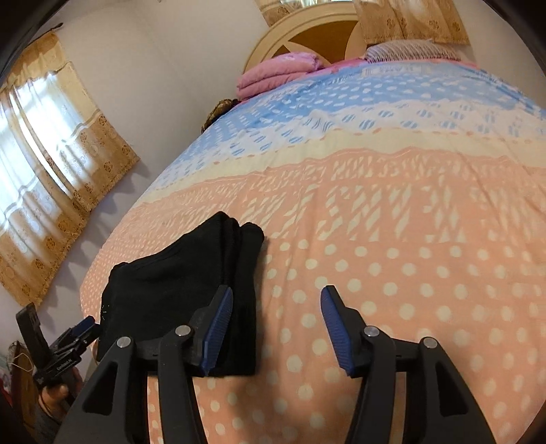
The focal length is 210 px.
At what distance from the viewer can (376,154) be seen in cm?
21.6

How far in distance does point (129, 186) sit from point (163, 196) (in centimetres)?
121.2

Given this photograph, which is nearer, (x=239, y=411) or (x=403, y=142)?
(x=239, y=411)

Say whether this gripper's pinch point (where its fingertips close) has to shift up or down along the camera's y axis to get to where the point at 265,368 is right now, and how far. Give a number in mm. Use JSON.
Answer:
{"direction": "down", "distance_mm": 47}

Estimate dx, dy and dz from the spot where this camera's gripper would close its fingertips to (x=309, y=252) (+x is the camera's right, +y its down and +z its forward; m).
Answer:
(0.026, -0.024, 0.035)

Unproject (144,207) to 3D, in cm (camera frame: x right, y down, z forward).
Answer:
(-40.7, -8.9, 56.0)

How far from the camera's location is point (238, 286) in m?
0.150

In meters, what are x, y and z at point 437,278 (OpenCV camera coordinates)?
(0.100, 0.026, 0.098)

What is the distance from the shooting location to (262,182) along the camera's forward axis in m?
0.296

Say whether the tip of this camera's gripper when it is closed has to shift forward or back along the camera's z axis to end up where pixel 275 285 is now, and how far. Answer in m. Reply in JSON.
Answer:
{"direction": "forward", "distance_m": 0.027}

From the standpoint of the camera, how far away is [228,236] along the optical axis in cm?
16.8

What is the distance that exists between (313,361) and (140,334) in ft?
0.550

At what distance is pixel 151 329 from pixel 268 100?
954mm

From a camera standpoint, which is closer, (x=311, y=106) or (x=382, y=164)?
(x=382, y=164)

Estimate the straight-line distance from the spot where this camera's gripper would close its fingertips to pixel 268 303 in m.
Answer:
0.022

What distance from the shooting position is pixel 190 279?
6.48 inches

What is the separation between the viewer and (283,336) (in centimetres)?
12.3

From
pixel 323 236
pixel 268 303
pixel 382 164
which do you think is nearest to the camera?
pixel 268 303

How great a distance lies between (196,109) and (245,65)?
29.11 inches

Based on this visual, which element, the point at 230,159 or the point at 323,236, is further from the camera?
the point at 230,159

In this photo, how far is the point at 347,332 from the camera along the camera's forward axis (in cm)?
7.5

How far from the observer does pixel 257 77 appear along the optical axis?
108.3 cm

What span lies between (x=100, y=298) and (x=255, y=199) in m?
0.414

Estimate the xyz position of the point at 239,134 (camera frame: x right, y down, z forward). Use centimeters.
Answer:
(-9.7, -27.6, 52.1)

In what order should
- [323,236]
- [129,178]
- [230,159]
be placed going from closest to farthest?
1. [323,236]
2. [230,159]
3. [129,178]

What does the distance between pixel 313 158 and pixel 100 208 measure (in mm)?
1601

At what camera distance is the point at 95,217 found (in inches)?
43.90
